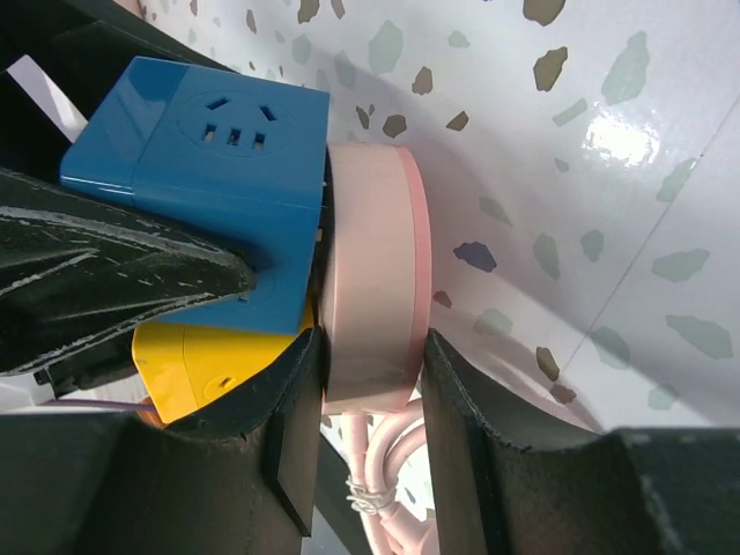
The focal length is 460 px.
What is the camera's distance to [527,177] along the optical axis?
146 millimetres

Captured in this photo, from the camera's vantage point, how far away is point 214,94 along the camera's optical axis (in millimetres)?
125

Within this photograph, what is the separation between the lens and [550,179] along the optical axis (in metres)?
0.140

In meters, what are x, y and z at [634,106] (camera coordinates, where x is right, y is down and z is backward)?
(0.065, -0.045, -0.115)

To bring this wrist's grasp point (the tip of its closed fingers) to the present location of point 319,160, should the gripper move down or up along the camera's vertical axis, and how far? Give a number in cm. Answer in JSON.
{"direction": "up", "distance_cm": 5.0}

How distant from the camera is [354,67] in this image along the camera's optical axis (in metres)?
0.185

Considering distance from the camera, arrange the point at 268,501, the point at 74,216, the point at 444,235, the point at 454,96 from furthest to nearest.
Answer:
the point at 444,235, the point at 454,96, the point at 74,216, the point at 268,501

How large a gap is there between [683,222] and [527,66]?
2.42 inches

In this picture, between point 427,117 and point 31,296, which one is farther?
point 427,117

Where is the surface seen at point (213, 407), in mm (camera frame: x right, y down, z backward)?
(-30, 22, -83)

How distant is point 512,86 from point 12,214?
0.437 ft

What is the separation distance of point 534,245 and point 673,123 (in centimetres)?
5.4

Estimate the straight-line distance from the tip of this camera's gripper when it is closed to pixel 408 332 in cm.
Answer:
2.4

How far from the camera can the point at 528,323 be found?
0.167 m

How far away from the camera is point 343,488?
0.368 m

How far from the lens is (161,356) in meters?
0.147

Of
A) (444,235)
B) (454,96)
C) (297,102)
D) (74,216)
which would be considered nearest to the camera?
(74,216)

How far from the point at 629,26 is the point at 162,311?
0.452 feet

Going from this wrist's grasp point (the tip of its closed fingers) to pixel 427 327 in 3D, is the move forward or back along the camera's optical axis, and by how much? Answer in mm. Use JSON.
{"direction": "back", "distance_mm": 20}

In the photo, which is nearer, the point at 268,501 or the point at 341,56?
the point at 268,501

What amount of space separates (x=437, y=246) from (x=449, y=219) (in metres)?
0.015

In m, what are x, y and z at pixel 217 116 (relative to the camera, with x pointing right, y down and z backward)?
(-0.043, -0.044, -0.119)

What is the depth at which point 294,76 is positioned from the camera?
21.8 centimetres

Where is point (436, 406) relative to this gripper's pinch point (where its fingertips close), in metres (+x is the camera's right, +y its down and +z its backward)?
(0.015, 0.011, 0.040)

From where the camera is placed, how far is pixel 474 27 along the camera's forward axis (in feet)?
0.458

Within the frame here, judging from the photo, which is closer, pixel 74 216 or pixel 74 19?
pixel 74 216

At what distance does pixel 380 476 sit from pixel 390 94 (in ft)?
0.491
